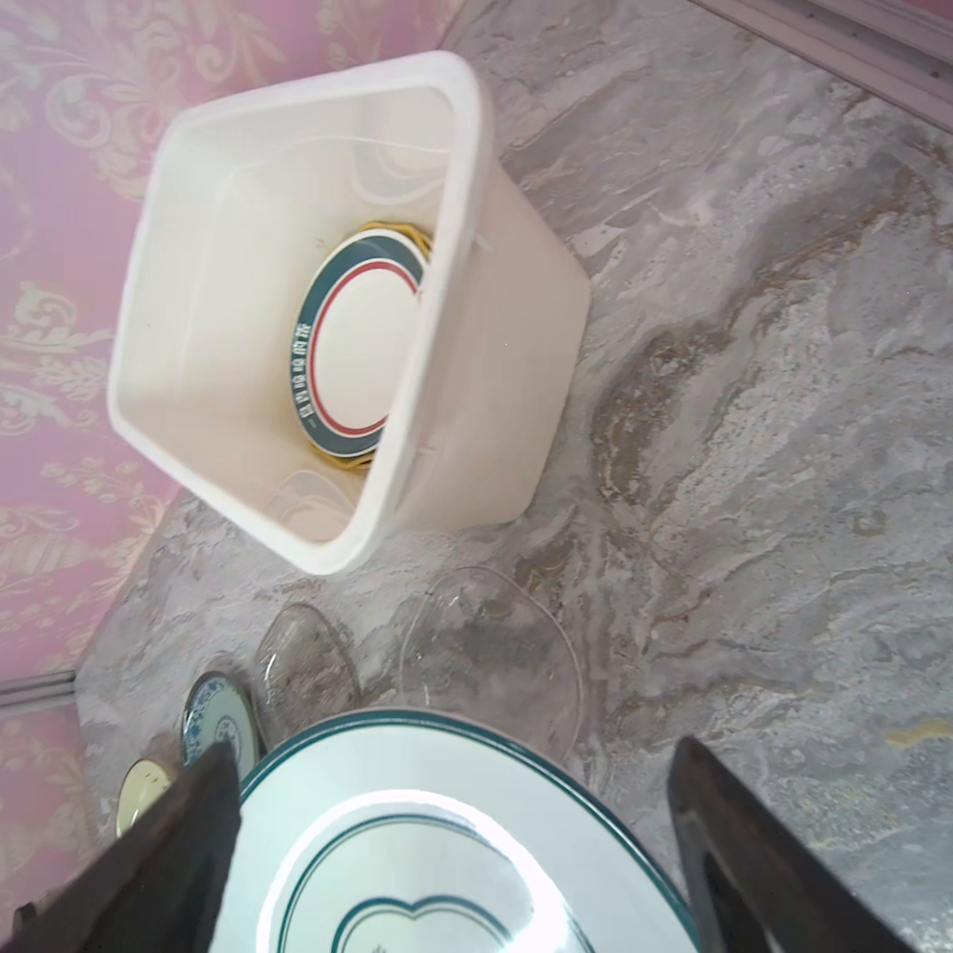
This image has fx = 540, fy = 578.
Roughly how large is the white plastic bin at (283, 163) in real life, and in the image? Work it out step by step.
Actual span ≈ 25.9 cm
Opposite edges: (269, 87), (404, 529)
Apparent span = sqrt((404 - 269)^2 + (529 - 87)^2) = 462 px
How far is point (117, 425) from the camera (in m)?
0.41
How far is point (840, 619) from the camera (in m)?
0.27
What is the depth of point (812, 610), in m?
0.28
